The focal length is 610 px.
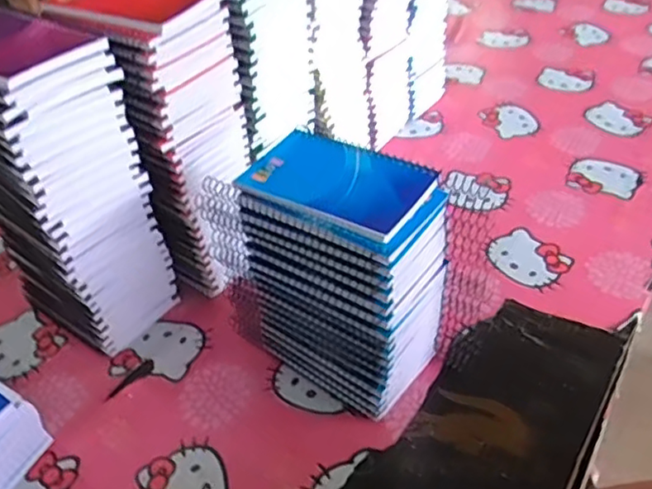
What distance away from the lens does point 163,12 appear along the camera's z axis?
1.581 feet

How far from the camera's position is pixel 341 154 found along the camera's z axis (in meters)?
0.47

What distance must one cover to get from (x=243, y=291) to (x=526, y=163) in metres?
0.44

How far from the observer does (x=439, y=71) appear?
2.877ft

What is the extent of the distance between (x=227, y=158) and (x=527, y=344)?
328 millimetres

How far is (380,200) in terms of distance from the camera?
1.385 ft

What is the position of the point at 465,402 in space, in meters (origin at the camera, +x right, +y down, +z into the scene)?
(0.118, 0.134, 0.519)

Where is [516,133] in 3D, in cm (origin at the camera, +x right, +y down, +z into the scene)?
(26.2, -15.3, 84.9)

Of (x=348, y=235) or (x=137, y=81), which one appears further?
(x=137, y=81)

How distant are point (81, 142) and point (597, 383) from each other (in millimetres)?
465

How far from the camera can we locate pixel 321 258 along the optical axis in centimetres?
43.0

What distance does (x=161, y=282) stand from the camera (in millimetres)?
590

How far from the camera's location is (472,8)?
46.82 inches

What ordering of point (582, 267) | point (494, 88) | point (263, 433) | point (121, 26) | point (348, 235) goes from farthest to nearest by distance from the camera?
point (494, 88) → point (582, 267) → point (263, 433) → point (121, 26) → point (348, 235)

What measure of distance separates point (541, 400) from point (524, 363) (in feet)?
0.13

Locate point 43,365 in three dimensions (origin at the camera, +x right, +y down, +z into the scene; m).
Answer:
(-0.269, 0.115, 0.580)

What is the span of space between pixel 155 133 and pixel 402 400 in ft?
1.01

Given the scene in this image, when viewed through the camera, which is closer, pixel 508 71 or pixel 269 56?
pixel 269 56

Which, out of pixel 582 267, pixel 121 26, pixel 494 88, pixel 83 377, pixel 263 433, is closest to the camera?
pixel 121 26

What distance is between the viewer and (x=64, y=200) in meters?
0.46

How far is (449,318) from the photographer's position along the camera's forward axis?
0.52 m

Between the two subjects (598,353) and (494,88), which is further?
(494,88)

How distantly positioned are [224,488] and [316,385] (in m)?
0.12
